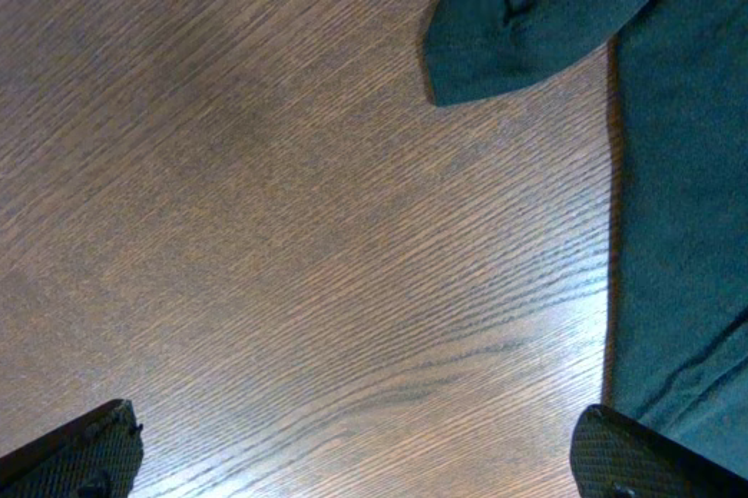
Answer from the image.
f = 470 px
**Question:** How far does the TCP still need to travel forward to reach the level of the dark garment located at (714, 379)?
**Answer:** 4.0 inches

**Question:** How far laterally do the gripper fingers have to travel to be aligned with the dark garment located at (714, 379)?
**Answer:** Right by 6.6 inches

